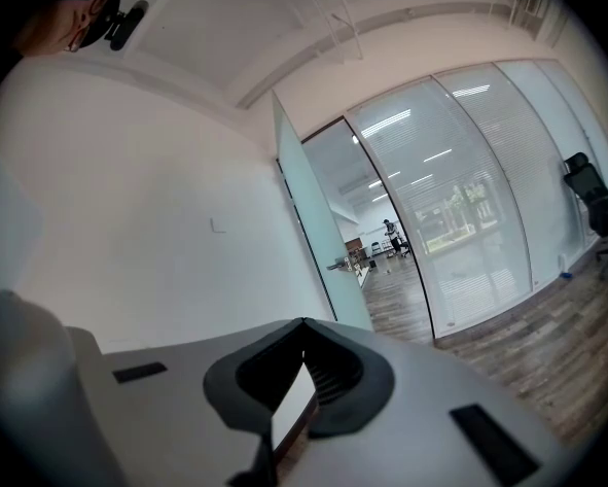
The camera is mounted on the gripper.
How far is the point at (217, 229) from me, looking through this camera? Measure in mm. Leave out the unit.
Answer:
848
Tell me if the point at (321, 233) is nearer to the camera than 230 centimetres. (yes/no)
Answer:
Yes.
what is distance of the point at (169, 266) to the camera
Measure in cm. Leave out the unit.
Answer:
56.1
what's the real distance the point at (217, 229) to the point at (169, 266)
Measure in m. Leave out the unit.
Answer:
0.354
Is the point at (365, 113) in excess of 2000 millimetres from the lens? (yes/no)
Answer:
No.
